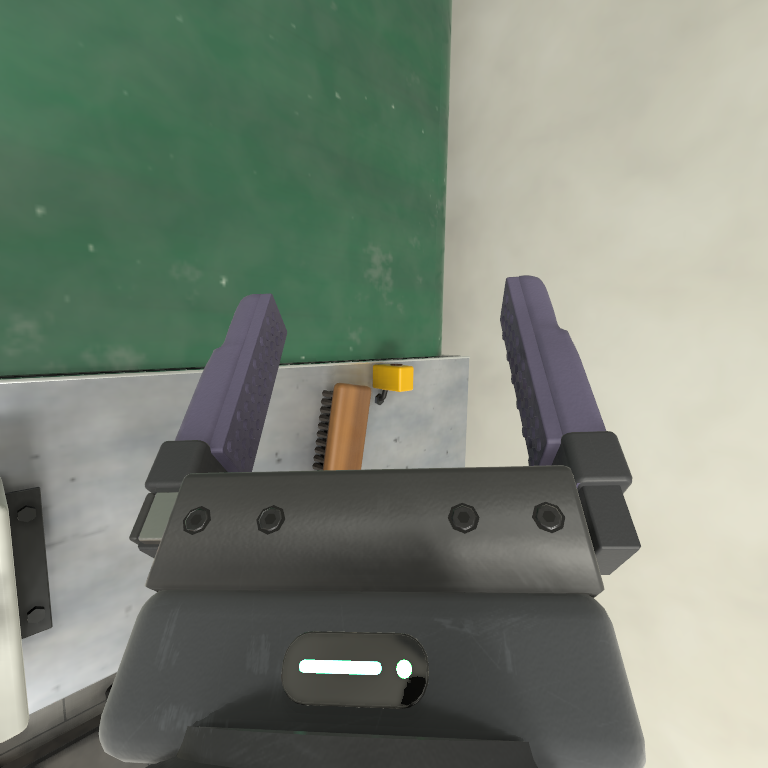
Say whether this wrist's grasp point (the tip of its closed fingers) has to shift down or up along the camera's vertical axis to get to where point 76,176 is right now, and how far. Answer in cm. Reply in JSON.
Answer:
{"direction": "up", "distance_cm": 11.5}

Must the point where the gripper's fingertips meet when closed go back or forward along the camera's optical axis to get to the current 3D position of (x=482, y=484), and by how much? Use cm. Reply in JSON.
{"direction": "back", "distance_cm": 6.0}

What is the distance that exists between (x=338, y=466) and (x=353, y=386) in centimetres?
8.1

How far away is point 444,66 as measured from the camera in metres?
0.527

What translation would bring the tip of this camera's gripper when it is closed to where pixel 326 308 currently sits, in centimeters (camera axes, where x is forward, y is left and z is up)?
(30.3, 6.2, 5.5)

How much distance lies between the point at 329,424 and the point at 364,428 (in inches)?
1.56

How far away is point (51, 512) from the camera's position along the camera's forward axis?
0.278 meters

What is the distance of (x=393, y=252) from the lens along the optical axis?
0.493 metres

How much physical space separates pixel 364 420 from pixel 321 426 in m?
0.045

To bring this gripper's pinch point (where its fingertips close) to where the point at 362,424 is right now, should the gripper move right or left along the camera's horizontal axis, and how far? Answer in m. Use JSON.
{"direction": "left", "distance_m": 0.024}

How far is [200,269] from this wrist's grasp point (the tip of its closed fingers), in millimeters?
268

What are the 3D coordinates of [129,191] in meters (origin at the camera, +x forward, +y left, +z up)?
(0.298, 0.184, 0.139)

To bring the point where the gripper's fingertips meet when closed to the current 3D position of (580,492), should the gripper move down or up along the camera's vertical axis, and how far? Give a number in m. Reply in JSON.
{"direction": "down", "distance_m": 0.045}

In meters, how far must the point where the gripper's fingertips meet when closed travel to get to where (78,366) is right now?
0.266

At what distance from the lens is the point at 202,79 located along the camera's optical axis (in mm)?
325

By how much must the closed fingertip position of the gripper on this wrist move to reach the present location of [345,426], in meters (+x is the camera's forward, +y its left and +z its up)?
(0.284, 0.040, -0.067)

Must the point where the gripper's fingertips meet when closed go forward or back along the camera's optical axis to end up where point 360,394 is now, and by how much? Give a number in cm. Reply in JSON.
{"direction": "forward", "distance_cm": 29.4}

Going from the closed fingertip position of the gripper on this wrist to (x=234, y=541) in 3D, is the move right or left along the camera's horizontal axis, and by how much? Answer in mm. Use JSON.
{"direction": "left", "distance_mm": 26}

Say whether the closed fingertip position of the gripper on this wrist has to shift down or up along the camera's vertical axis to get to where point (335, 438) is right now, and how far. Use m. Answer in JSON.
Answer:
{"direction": "down", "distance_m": 0.078}

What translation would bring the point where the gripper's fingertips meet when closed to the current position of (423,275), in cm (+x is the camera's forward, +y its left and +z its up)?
(40.7, -5.0, 11.7)
